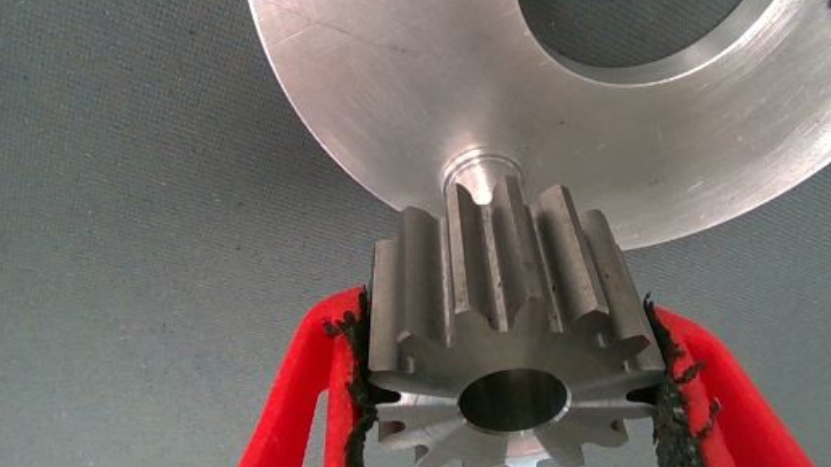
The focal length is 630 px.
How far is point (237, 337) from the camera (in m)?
0.159
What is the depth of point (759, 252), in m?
0.165
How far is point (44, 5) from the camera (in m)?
0.105
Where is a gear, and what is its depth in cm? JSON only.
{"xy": [514, 348], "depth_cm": 8.0}
